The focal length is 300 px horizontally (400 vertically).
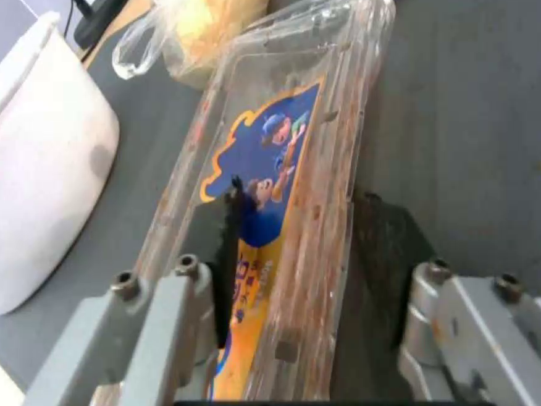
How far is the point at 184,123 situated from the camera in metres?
0.241

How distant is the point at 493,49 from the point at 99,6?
2.456ft

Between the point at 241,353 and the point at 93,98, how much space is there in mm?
260

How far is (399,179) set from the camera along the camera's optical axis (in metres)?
0.120

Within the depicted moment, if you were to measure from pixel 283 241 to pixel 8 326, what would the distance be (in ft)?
0.879

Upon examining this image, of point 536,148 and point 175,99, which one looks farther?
point 175,99

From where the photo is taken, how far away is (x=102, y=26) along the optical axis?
625 millimetres

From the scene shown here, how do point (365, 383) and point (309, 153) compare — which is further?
point (309, 153)

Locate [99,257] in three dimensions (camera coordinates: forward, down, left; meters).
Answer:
(0.224, 0.031, 0.128)

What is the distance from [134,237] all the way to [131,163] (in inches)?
2.92

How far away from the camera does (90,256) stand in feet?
0.758

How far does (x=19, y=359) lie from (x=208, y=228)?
0.213 meters

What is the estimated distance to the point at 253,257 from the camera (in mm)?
121

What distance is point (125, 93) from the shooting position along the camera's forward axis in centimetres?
35.9

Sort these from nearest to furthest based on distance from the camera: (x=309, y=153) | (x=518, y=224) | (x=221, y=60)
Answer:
1. (x=518, y=224)
2. (x=309, y=153)
3. (x=221, y=60)

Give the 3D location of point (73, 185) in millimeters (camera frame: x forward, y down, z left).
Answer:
(250, -11, 165)

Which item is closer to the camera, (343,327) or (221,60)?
(343,327)

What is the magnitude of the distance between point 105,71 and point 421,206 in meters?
0.493

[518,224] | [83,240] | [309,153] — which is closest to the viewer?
[518,224]

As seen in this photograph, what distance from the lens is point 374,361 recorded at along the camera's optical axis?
102mm

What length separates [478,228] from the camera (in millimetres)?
98

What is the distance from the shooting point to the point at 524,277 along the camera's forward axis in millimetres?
88

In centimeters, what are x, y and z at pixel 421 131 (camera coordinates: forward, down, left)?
(12.3, -2.2, -6.2)
